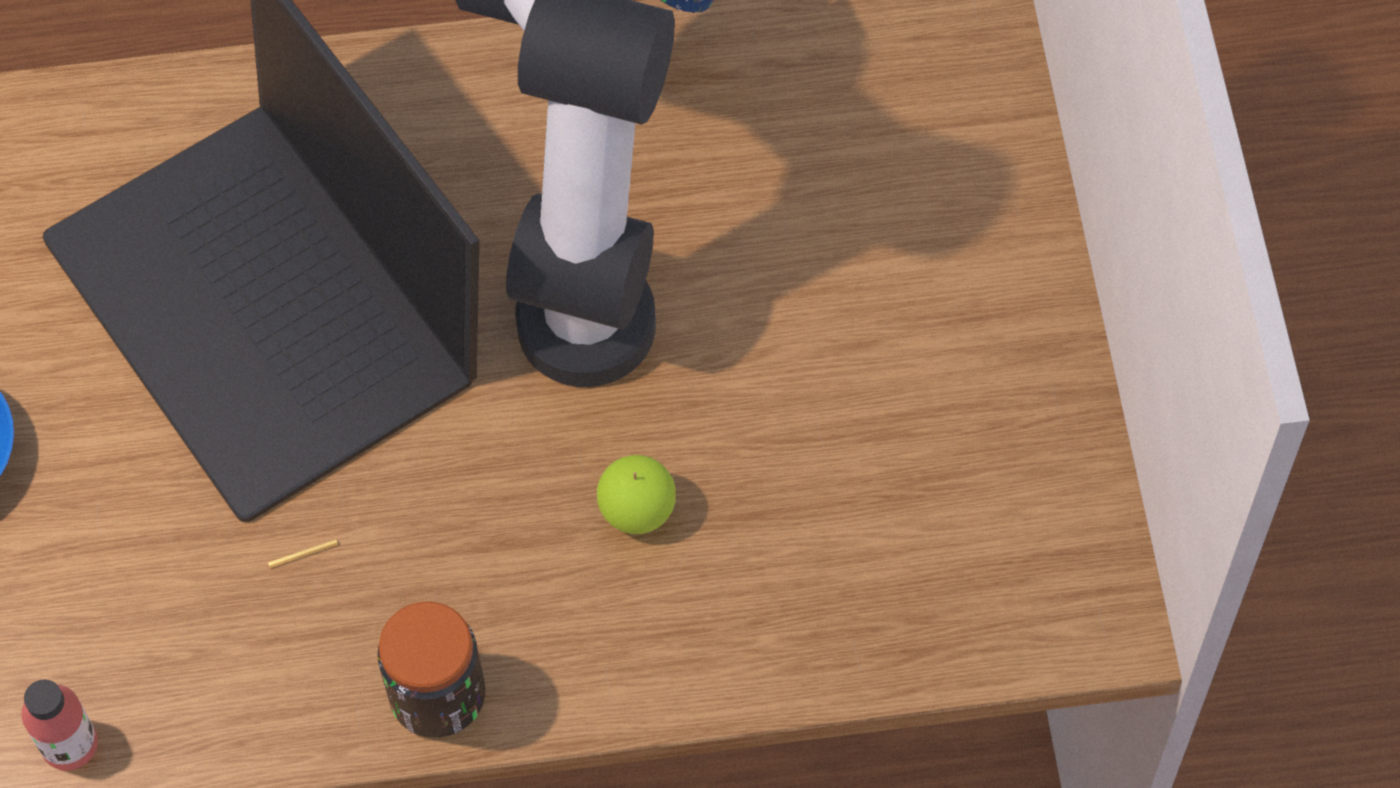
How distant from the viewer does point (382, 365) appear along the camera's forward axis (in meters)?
2.599

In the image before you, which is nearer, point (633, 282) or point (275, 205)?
point (633, 282)

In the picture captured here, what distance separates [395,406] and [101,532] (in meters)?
0.274

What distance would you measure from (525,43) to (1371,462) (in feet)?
4.647

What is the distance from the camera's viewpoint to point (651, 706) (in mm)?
2462

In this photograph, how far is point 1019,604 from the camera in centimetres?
250.0

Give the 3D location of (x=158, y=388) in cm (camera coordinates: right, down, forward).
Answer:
(-47.5, -0.5, 259.3)

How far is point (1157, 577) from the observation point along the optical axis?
2510 mm

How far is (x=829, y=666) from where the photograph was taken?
247.6 centimetres

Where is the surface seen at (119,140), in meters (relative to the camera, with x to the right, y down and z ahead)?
(-0.536, -0.234, 2.727)

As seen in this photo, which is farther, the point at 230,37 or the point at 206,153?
the point at 230,37

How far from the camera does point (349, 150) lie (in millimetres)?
2562

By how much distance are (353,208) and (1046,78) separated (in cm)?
65.4

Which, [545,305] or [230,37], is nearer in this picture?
[545,305]

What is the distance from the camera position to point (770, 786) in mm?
3192

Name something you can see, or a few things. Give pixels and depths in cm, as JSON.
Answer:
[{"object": "jar", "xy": [431, 669], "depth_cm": 235.9}]

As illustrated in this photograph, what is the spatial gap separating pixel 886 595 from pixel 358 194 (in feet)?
1.913

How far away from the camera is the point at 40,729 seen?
2372 mm
